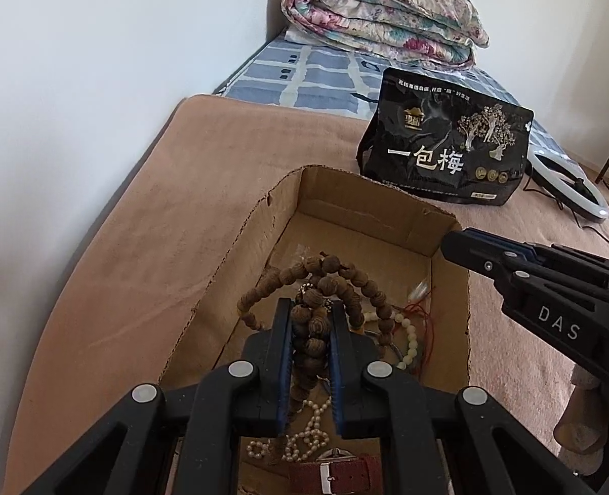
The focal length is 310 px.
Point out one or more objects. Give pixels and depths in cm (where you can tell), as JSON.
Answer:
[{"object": "white ring light", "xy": [570, 189]}, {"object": "open cardboard box", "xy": [356, 203], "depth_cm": 30.3}, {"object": "red watch strap", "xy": [332, 471], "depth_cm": 13.2}, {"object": "pearl necklace", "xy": [307, 437]}]

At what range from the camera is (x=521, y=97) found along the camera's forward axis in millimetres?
1308

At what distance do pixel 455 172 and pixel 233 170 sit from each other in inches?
11.21

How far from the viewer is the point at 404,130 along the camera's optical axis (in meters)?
0.333

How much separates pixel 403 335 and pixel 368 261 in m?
0.081

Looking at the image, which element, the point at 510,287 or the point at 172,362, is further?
the point at 172,362

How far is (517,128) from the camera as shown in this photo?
1.086 feet

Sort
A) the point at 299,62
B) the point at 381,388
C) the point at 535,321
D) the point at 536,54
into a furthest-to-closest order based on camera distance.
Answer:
the point at 536,54
the point at 299,62
the point at 535,321
the point at 381,388

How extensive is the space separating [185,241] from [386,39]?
0.986 metres

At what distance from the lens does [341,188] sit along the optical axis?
296 millimetres

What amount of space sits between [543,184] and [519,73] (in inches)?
52.42

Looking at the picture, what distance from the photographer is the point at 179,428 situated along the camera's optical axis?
0.064m

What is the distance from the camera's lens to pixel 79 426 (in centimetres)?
16.0

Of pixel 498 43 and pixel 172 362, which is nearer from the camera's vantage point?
pixel 172 362

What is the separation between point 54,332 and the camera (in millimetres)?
199

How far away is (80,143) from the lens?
24.2 cm

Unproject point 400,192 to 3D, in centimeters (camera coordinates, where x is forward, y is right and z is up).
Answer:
(27.7, 8.9, 5.1)

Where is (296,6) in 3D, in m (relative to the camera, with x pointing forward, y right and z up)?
(0.782, -0.029, 0.771)
